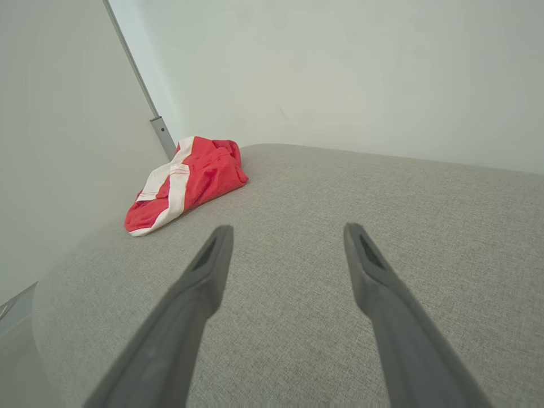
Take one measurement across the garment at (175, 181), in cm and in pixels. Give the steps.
Physical size: about 19.3 cm
Edges: (134, 202), (239, 149)
Size in pixels = sqrt((239 - 134)^2 + (202 - 149)^2) = 118 px
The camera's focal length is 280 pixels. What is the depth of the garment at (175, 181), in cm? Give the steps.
Distance from the camera = focal length * physical size / size in pixels = 280 * 19.3 / 118 = 45.8 cm
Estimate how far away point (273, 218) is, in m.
0.334
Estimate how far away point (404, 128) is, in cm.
54.4
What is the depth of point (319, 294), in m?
0.229
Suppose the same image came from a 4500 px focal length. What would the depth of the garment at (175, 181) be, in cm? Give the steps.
Distance from the camera = focal length * physical size / size in pixels = 4500 * 19.3 / 118 = 736.0 cm
